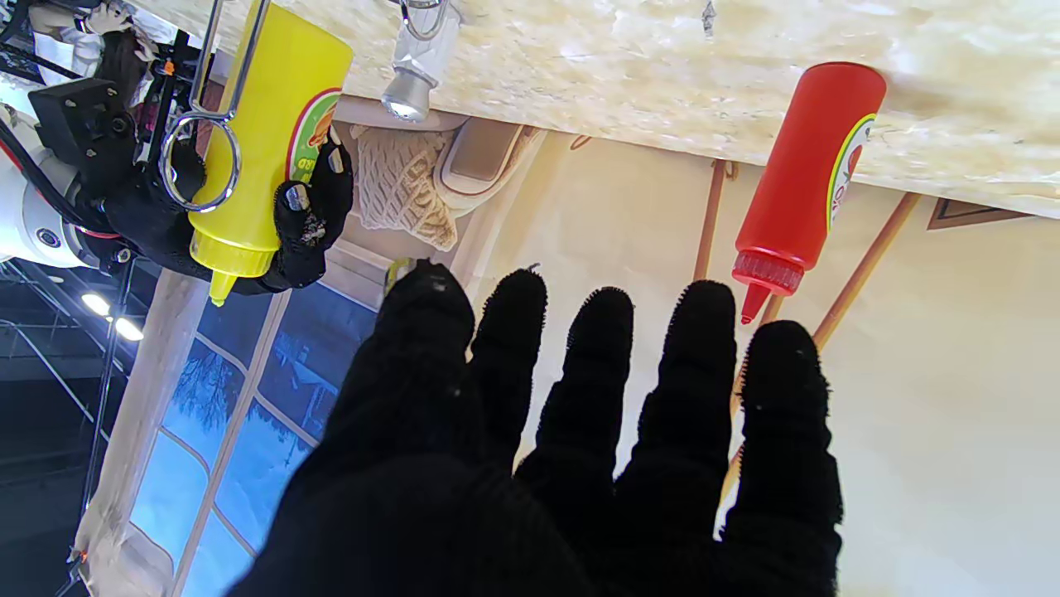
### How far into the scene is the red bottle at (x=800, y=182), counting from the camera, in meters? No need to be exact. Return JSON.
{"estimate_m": 0.26}

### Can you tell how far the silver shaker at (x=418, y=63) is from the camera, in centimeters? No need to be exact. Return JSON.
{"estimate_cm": 34}

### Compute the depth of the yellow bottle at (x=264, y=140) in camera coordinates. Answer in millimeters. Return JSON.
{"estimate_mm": 218}

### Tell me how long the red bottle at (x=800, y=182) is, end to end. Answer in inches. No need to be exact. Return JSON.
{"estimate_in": 6}

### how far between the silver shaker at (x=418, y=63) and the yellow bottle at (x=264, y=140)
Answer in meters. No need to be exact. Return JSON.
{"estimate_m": 0.16}

